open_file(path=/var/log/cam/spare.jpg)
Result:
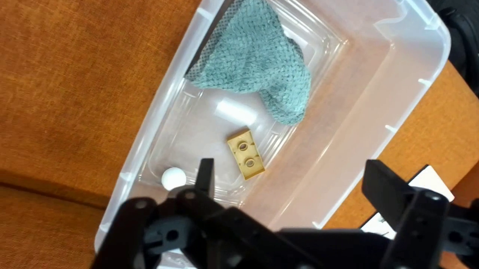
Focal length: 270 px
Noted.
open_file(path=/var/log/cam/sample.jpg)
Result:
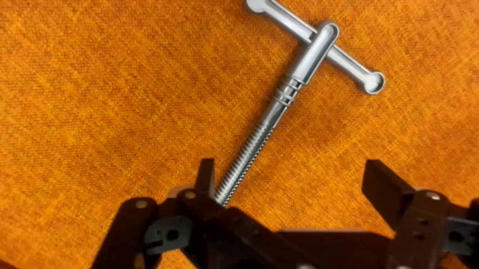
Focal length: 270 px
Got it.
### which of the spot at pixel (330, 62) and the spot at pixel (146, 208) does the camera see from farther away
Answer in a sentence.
In terms of distance to the camera, between the spot at pixel (330, 62) and the spot at pixel (146, 208) the larger belongs to the spot at pixel (330, 62).

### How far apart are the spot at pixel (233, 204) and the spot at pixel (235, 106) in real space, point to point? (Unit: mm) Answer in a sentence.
In the real scene, the spot at pixel (233, 204) and the spot at pixel (235, 106) are separated by 81 millimeters, point to point.

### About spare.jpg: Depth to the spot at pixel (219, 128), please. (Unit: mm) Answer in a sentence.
The depth at the spot at pixel (219, 128) is 420 millimeters.

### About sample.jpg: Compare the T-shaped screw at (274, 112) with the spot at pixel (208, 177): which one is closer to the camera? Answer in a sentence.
In the depth comparison of the T-shaped screw at (274, 112) and the spot at pixel (208, 177), the closer one is the spot at pixel (208, 177).

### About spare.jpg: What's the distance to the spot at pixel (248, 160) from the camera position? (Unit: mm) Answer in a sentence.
The depth at the spot at pixel (248, 160) is 452 millimeters.

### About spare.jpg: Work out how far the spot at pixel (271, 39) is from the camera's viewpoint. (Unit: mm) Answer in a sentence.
The spot at pixel (271, 39) has a depth from the camera of 324 millimeters.

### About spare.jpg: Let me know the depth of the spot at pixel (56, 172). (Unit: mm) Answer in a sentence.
The spot at pixel (56, 172) is at a depth of 382 millimeters.

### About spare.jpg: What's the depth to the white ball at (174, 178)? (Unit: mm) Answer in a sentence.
The z-distance from the camera to the white ball at (174, 178) is 418 millimeters.

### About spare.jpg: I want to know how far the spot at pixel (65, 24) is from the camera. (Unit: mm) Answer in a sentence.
The z-distance from the camera to the spot at pixel (65, 24) is 308 millimeters.

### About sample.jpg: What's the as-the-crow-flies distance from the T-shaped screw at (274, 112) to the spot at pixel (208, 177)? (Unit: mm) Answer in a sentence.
The real-world distance between the T-shaped screw at (274, 112) and the spot at pixel (208, 177) is approximately 81 millimeters.

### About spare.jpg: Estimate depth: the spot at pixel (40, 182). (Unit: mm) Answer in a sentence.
The spot at pixel (40, 182) lies at roughly 382 millimeters from the camera.

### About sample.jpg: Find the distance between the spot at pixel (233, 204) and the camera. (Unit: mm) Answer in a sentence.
From the lens, the spot at pixel (233, 204) is about 220 millimeters away.

